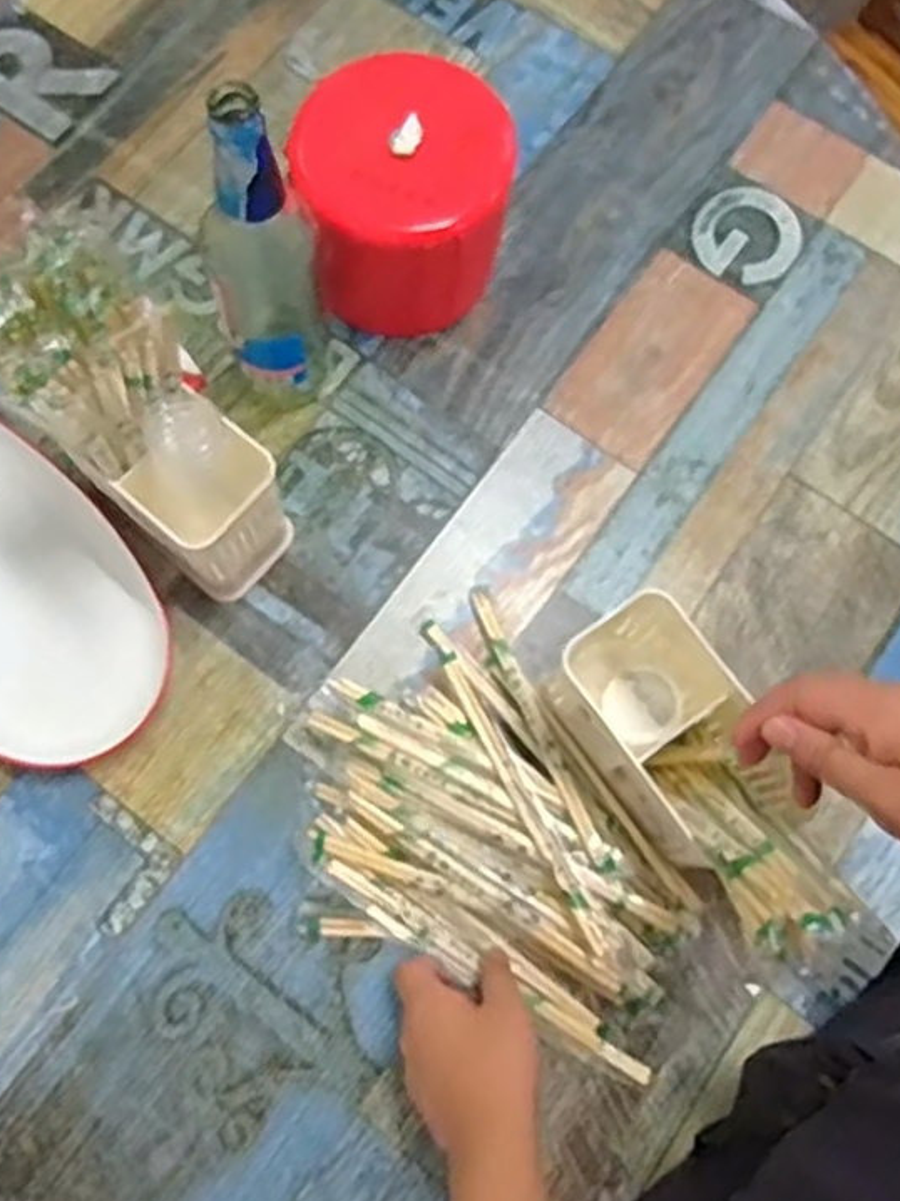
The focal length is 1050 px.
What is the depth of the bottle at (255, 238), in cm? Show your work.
Edge pixels: (214, 89), (308, 394)
Physical span ≈ 19.7 cm
Apparent span = √((308 - 214)² + (394 - 89)²) = 319 px
Depth = focal length · physical span / apparent span = 1050 · 19.7 / 319 = 64.8 cm
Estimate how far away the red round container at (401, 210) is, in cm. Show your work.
Edge pixels: (401, 50), (401, 337)
Physical span ≈ 20.3 cm
Apparent span = 337 - 50 = 287 px
Depth = focal length · physical span / apparent span = 1050 · 20.3 / 287 = 74.3 cm
